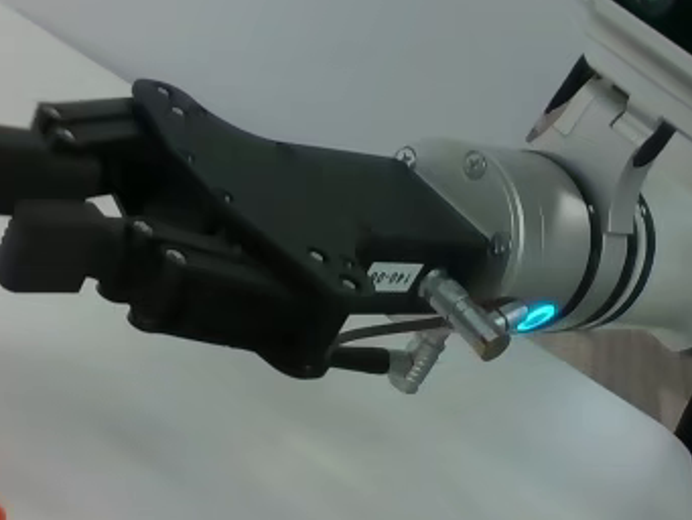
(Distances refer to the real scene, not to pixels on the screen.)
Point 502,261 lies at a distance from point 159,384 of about 0.20 metres.
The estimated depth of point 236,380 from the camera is 0.55 metres.
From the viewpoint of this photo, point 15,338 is 0.48 metres away.
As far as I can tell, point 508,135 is 0.82 metres from the camera.
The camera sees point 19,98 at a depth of 0.72 metres.
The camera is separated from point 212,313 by 0.30 metres.
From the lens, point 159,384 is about 0.51 metres away.
